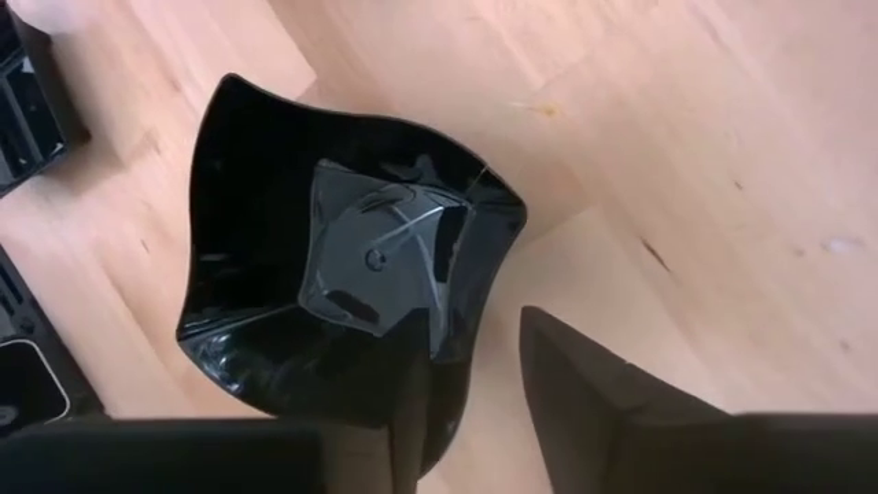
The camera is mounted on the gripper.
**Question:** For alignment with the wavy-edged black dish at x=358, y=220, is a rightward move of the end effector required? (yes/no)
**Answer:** no

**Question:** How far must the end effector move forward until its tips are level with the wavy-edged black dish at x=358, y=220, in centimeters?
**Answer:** Still 2.9 centimeters.

